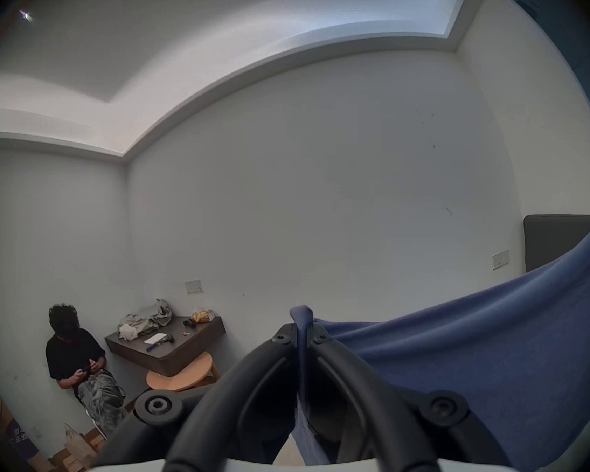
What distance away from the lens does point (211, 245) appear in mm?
1305

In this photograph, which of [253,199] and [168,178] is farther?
[168,178]

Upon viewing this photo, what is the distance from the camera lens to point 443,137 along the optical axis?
885mm

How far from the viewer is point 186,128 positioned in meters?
1.326

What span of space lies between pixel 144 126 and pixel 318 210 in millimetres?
1832

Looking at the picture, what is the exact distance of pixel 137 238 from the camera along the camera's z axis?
5.048 feet

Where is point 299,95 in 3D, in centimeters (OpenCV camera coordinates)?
(2.5, -92.3, 109.3)

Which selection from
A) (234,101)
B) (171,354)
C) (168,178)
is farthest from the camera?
(168,178)

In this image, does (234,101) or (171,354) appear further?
(234,101)

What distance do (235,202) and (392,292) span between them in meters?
1.108

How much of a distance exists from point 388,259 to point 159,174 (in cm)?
185.7

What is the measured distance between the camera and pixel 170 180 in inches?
54.44

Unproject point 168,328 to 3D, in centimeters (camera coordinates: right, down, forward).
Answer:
(-93.4, 67.7, 117.3)

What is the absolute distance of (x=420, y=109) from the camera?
90.7 centimetres

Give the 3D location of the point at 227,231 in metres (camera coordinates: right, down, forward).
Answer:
(-0.445, -0.030, 1.265)

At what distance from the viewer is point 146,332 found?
1.082m

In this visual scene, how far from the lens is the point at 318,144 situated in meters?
1.087

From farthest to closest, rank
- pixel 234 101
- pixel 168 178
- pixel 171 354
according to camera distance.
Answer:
1. pixel 168 178
2. pixel 234 101
3. pixel 171 354

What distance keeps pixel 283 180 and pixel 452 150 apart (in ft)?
3.506

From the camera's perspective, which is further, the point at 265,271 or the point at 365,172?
the point at 265,271

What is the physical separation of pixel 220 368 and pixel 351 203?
1681 millimetres

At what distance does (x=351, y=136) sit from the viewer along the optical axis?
103.7cm

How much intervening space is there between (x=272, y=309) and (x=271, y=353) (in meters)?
1.227
